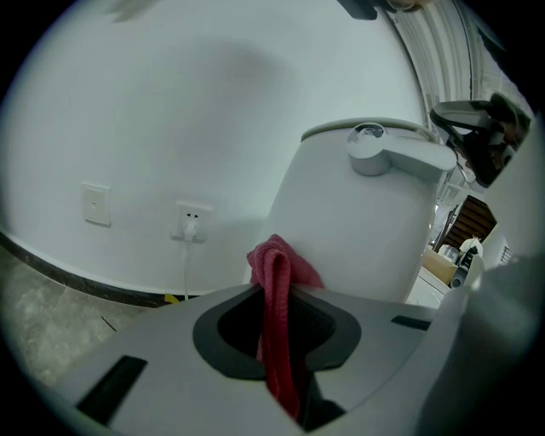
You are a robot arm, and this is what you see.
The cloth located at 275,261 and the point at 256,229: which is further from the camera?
I'd go with the point at 256,229.
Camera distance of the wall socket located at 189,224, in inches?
The wall socket located at 189,224 sits about 10.7in away.
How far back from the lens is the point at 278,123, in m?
Roughly 0.277m.
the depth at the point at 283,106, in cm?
Looks like 26.4cm.
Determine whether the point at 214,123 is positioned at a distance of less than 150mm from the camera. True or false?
False.
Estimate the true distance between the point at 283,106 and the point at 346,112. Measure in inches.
~10.7in
